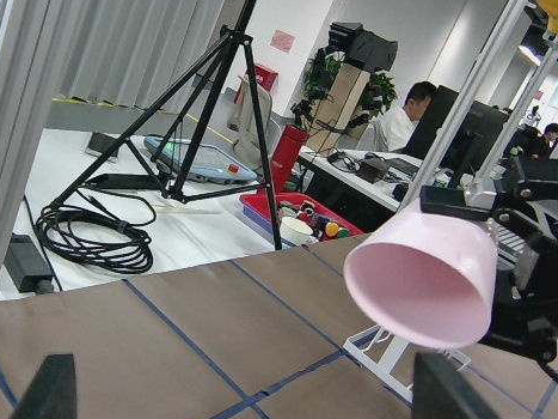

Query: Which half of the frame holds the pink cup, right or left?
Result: Right
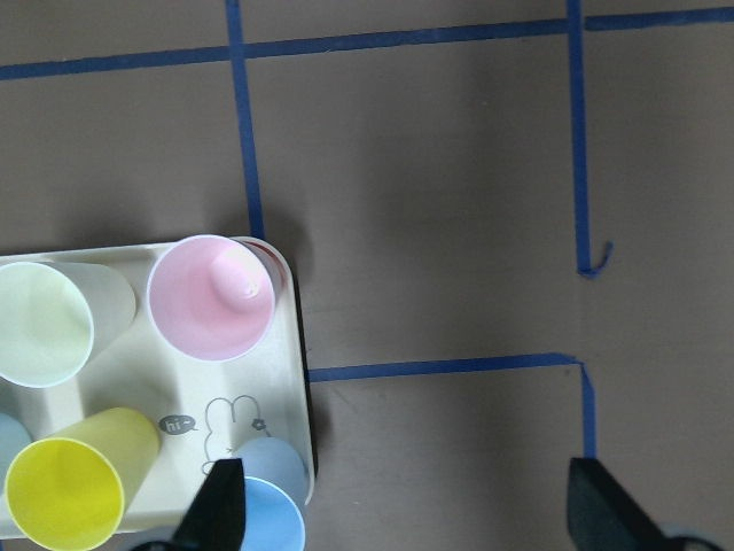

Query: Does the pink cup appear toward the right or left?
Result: Left
